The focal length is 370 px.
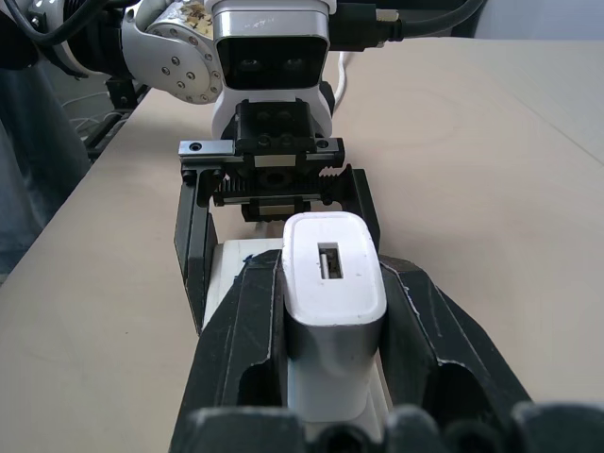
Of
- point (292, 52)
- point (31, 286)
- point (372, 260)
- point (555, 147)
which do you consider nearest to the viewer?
point (372, 260)

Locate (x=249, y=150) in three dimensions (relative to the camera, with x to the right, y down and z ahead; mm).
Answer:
(-20, -32, 157)

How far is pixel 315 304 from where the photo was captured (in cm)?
7.8

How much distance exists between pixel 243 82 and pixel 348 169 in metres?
0.059

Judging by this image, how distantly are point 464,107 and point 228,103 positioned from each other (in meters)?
0.270

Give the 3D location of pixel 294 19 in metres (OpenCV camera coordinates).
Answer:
(-0.001, -0.073, 0.131)

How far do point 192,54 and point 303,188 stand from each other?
0.384 feet

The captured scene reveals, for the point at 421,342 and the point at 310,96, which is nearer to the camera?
the point at 421,342

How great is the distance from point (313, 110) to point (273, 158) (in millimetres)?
36

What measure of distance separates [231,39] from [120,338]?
13.3cm

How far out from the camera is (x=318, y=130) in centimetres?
18.1

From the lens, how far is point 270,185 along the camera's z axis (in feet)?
0.579

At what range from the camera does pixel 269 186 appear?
0.177 m

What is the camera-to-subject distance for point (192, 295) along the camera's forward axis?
0.136 metres

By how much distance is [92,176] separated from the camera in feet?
0.885

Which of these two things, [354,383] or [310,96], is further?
[310,96]

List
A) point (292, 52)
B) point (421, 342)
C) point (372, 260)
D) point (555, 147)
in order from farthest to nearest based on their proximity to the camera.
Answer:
point (555, 147) → point (292, 52) → point (372, 260) → point (421, 342)

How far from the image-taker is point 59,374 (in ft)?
0.504

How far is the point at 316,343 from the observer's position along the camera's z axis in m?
0.078

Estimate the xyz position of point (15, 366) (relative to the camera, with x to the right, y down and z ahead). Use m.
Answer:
(-0.119, 0.059, 0.156)

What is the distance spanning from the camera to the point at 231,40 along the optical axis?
13.3 cm

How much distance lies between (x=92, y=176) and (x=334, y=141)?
0.195m

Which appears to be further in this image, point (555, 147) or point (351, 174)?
point (555, 147)
